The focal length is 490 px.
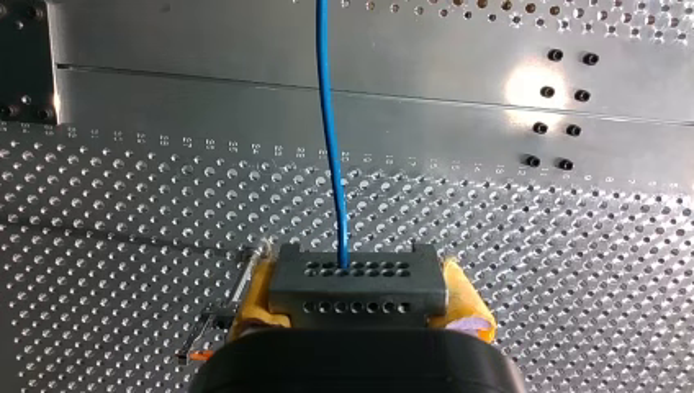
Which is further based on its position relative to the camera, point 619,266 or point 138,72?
point 619,266

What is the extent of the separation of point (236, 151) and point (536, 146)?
0.27 metres

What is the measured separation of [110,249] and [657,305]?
0.53 metres

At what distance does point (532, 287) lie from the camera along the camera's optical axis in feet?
1.58

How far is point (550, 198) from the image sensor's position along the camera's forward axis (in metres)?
0.45

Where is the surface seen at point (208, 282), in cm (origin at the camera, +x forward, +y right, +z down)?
(47.7, -13.6, 7.0)

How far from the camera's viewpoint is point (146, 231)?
461 mm

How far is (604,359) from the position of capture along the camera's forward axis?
1.670 feet

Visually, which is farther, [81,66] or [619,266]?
[619,266]

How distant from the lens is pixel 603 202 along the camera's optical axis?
45.6 cm

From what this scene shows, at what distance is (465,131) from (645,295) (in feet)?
0.81

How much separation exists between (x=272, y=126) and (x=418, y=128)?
0.419ft

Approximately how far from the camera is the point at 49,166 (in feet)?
1.45

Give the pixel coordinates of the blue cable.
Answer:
(331, 140)

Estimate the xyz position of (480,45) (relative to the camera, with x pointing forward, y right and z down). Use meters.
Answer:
(0.411, 0.109, -0.137)

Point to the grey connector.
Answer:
(357,275)

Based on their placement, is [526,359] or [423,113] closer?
[423,113]

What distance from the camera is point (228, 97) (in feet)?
1.39

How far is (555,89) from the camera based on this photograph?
42.3 cm
